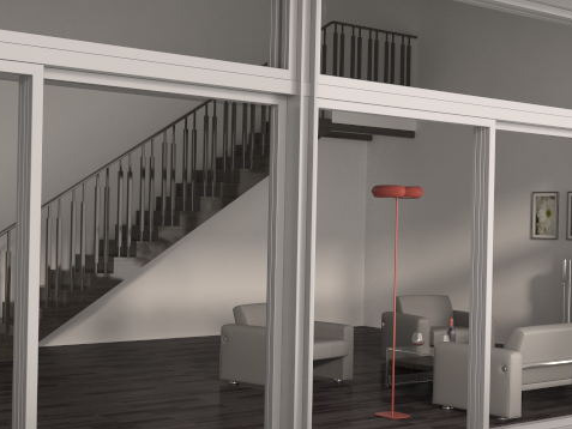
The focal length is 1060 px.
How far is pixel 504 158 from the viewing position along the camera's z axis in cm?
1331

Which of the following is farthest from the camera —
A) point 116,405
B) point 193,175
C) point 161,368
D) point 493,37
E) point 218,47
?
point 218,47

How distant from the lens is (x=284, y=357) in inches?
241

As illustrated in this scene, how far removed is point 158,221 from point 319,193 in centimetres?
295

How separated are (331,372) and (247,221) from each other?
14.8 ft

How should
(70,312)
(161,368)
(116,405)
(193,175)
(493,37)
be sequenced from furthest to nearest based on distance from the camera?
(493,37)
(193,175)
(70,312)
(161,368)
(116,405)

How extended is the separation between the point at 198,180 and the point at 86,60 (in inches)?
326

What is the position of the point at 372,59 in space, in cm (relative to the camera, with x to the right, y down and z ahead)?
(125, -225, 1536)

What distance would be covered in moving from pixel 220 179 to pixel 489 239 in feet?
21.3

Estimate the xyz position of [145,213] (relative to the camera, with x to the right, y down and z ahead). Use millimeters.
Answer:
(-1678, -6, 12954)

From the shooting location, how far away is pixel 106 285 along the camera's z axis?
11.8m

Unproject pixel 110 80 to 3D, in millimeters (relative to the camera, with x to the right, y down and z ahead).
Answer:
(-880, -676, 5466)

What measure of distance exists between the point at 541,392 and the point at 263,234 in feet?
18.6

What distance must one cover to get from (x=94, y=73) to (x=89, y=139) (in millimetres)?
7470

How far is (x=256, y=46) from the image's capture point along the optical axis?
1543 centimetres

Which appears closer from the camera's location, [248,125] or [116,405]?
[116,405]

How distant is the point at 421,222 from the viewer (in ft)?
47.5

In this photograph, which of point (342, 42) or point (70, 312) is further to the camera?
point (342, 42)

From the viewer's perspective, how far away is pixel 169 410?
8.38 metres

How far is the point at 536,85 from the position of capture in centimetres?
1292

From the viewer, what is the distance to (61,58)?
5213 millimetres

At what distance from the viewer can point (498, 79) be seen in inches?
529

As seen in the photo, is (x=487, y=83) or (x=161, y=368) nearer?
(x=161, y=368)
